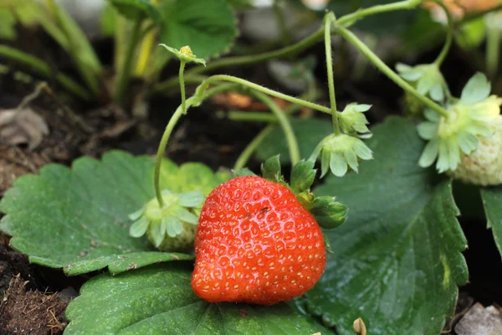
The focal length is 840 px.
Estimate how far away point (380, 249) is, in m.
0.226
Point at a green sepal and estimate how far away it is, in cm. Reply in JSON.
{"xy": [329, 212], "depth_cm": 19.9}
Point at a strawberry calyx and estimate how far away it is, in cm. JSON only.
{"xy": [303, 191], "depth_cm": 20.1}
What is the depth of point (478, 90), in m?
0.226
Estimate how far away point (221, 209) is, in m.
0.199
